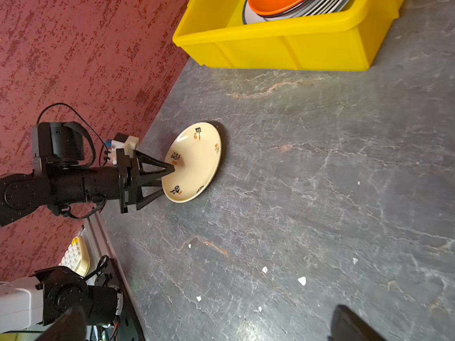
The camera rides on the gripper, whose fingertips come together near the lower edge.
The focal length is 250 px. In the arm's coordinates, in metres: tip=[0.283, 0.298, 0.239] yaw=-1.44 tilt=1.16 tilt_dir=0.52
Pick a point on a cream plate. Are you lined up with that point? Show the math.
Cream plate: at (196, 147)
Spot straight below the gripper: (355, 333)
Offset right in the image ≈ -0.185 m
Offset up in the image ≈ 0.297 m
Image right, in the arm's axes = (cos(yaw), sin(yaw)) = (cos(-1.44), sin(-1.44)) = (0.130, -0.991)
Image up, in the arm's axes = (-sin(yaw), cos(yaw)) = (0.991, 0.130)
Move = offset right × image right + offset up × image up = -0.185 × (0.130, -0.991) + 0.297 × (0.991, 0.130) = (0.270, 0.222) m
Goal = tip + move = (0.283, 0.298) + (0.270, 0.222) = (0.553, 0.520) m
Distance to move = √(0.270² + 0.222²) = 0.350 m
Lined up (within 0.02 m)? 0.350 ≥ 0.02, so no
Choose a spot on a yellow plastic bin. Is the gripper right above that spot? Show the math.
Yellow plastic bin: at (332, 42)
Spot straight below the gripper: (355, 333)
Offset right in the image ≈ 0.076 m (measured parallel to the ground, though from here the point appears left of the landing spot)
Offset up in the image ≈ 0.275 m
Image right, in the arm's axes = (cos(yaw), sin(yaw)) = (cos(-1.44), sin(-1.44)) = (0.130, -0.991)
Image up, in the arm's axes = (-sin(yaw), cos(yaw)) = (0.991, 0.130)
Move = offset right × image right + offset up × image up = 0.076 × (0.130, -0.991) + 0.275 × (0.991, 0.130) = (0.282, -0.040) m
Goal = tip + move = (0.283, 0.298) + (0.282, -0.040) = (0.565, 0.258) m
Distance to move = √(0.282² + (-0.040)²) = 0.285 m
Lined up (within 0.02 m)? 0.285 ≥ 0.02, so no
